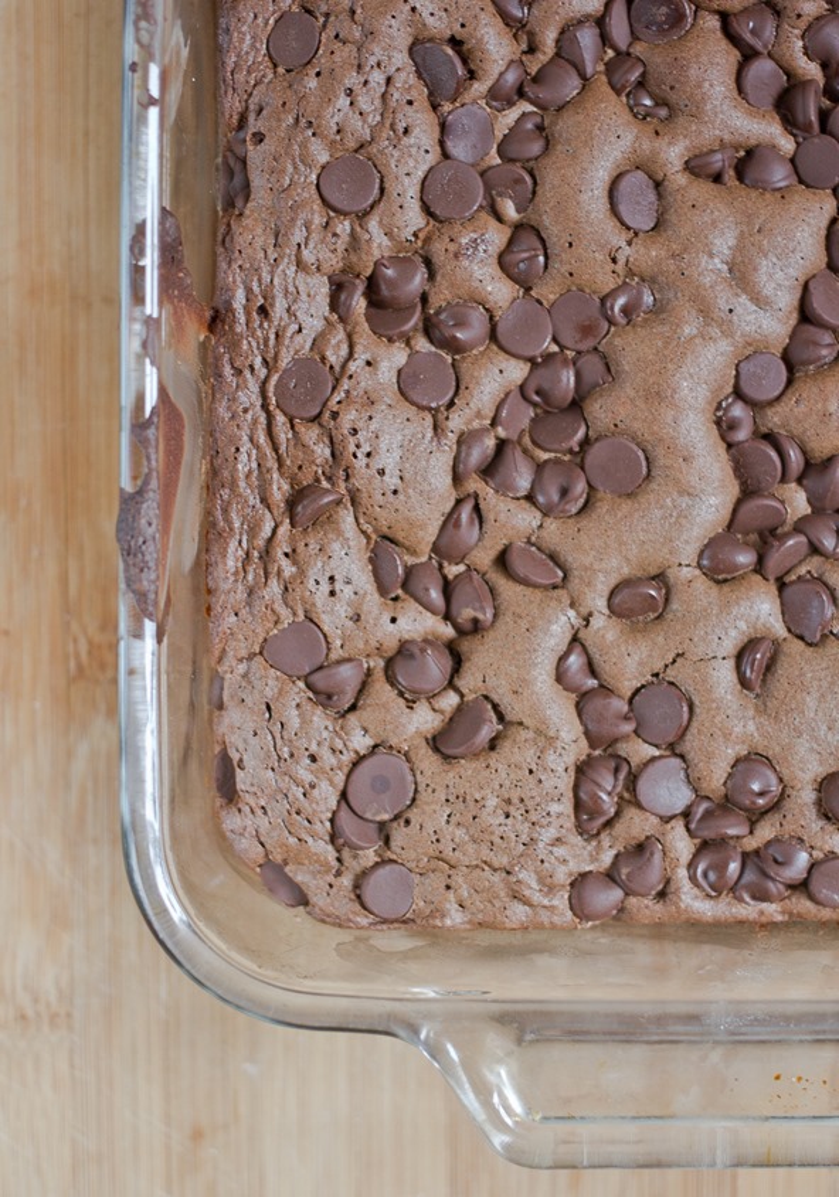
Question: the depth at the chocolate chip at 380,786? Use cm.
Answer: Its depth is about 27.2 cm.

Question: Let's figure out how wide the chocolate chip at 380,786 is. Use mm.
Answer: I'd say 11 mm.

